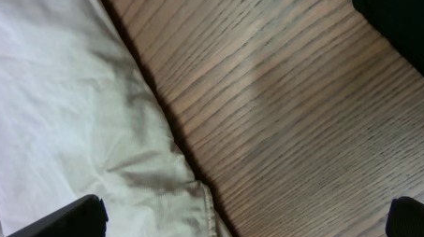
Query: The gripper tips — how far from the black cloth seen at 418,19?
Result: 6.3 in, roughly.
